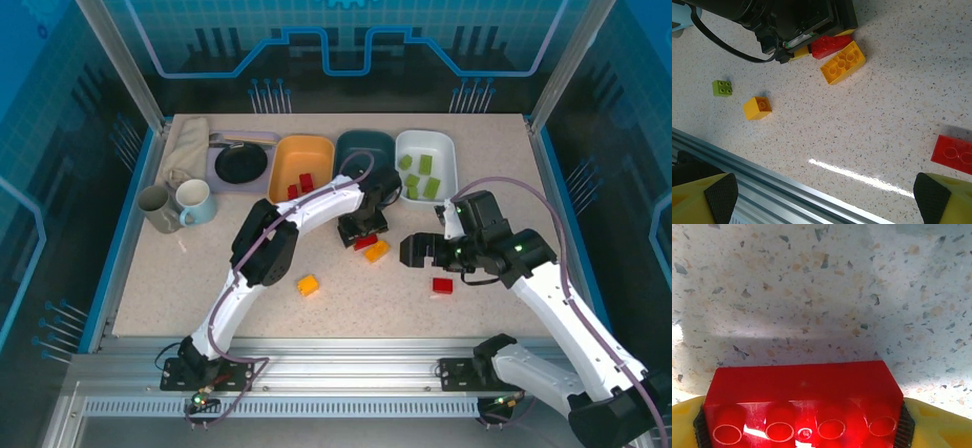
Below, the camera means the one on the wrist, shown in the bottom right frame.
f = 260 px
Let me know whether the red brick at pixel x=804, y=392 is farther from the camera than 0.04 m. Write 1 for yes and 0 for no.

1

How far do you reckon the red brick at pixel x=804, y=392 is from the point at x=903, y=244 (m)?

0.056

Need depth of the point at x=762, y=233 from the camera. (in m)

0.073

